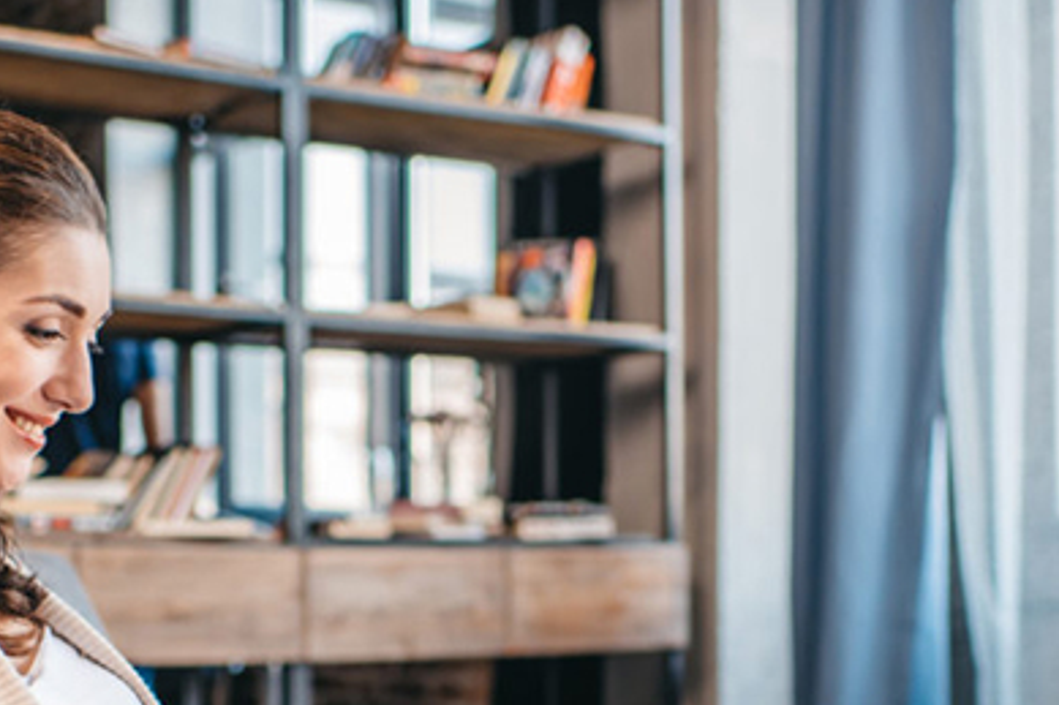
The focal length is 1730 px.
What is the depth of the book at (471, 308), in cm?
312.3
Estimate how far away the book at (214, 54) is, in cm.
285.2
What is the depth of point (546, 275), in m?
3.26
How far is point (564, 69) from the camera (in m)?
3.24
